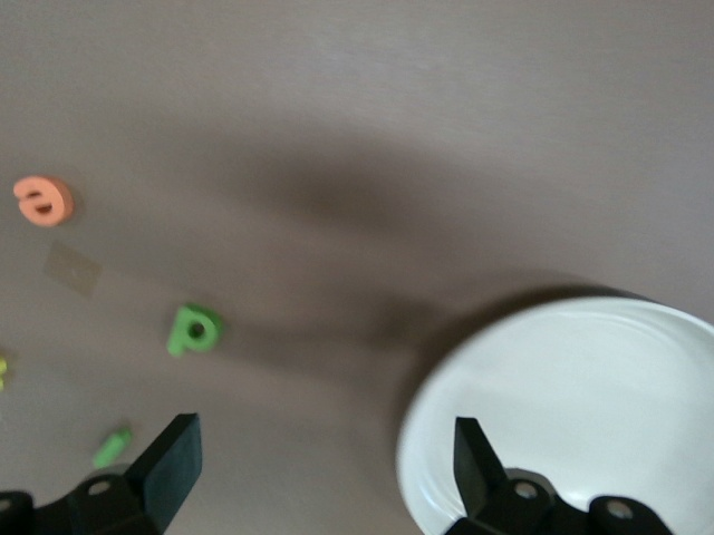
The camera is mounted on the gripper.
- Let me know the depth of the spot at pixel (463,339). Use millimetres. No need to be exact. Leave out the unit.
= 245
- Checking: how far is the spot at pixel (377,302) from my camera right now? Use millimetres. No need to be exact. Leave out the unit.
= 241
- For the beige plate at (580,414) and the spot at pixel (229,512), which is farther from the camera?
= spot at pixel (229,512)
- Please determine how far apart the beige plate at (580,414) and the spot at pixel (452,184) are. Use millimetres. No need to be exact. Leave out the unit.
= 156
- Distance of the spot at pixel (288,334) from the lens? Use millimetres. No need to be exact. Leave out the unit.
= 251
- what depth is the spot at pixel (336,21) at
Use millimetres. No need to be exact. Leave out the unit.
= 199
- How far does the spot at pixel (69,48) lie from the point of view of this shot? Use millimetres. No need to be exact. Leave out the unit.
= 208
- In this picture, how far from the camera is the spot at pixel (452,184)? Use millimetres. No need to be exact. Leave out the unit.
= 219
